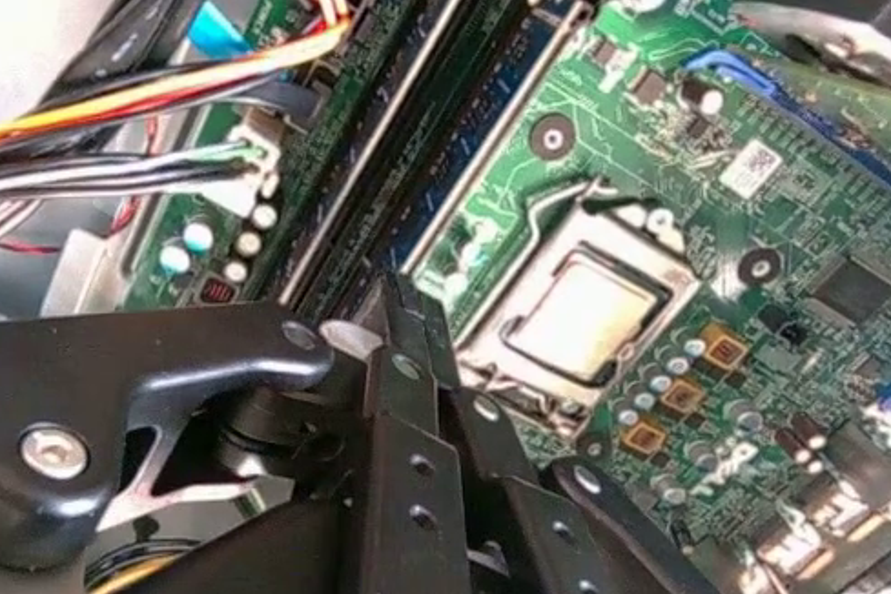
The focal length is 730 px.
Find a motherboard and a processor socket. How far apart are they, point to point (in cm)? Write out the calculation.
Motherboard: pixel (662, 215), depth ~ 19.4 cm
Processor socket: pixel (596, 288), depth ~ 20.3 cm
Difference across the image ~ 2.4 cm
Depth difference = 20.3 - 19.4 = 0.9 cm
Straight-line distance = sqrt(difference across the image**2 + depth difference**2) = sqrt(2.4**2 + 0.9**2) = 2.6 cm
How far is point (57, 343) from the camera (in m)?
0.088
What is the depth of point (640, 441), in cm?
23.2
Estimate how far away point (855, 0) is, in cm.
11.5
